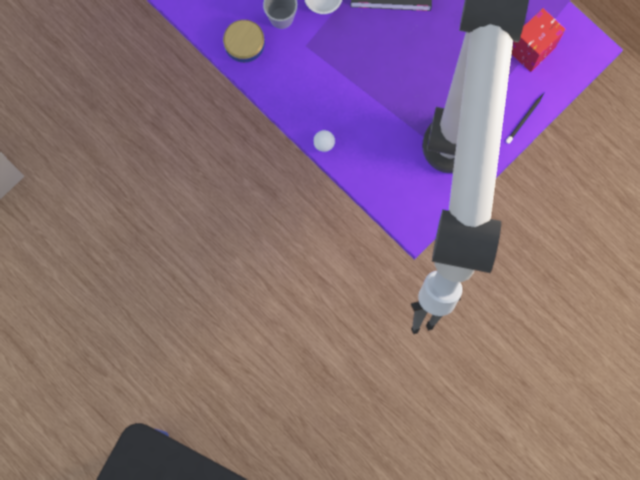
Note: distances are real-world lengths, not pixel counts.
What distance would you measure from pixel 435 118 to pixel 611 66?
3.795 feet

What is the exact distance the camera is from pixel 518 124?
2669 mm

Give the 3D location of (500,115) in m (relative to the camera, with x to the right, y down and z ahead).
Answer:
(0.287, -0.198, 2.065)

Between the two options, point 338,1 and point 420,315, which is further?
point 338,1

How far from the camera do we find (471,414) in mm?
3345

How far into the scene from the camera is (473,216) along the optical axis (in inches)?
81.44

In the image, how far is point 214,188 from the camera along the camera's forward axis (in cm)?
345.6

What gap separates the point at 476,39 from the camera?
204.9cm

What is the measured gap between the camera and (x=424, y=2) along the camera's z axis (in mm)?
2696

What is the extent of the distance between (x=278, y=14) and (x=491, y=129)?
808mm

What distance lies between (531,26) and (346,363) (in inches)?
44.67

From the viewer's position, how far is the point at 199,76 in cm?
351.1

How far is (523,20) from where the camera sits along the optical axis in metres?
2.024

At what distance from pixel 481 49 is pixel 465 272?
0.361 metres

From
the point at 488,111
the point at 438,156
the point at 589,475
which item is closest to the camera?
the point at 488,111

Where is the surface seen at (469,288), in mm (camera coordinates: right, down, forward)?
(391, 127, 3404)

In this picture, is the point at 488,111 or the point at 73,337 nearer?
the point at 488,111
